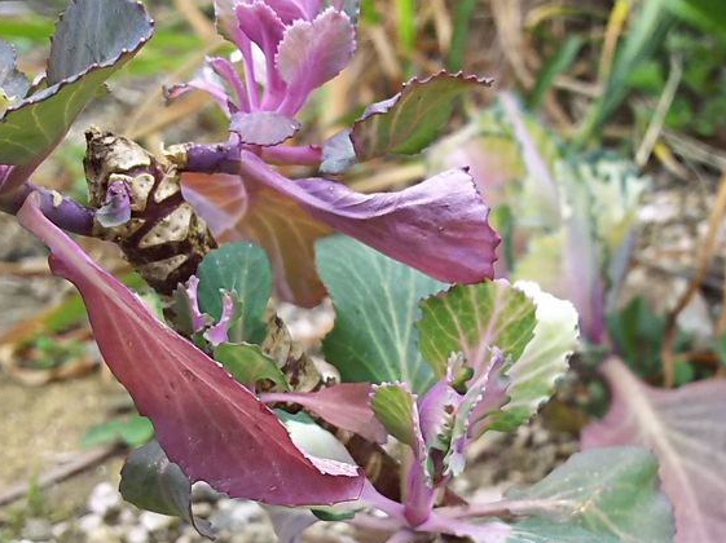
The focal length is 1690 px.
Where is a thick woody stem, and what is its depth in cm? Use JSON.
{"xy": [385, 475], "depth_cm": 52.3}
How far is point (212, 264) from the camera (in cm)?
48.6
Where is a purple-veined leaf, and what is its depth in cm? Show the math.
Pixel: (190, 392)
Edge pixels: (20, 219), (330, 503)
Span in pixels = sqrt((330 - 20)^2 + (503 - 219)^2) = 420 px
Real span: about 10.9 cm
Depth = focal length * real span / span in pixels = 1690 * 10.9 / 420 = 43.9 cm
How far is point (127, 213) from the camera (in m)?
0.444
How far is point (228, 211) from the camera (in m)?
0.515
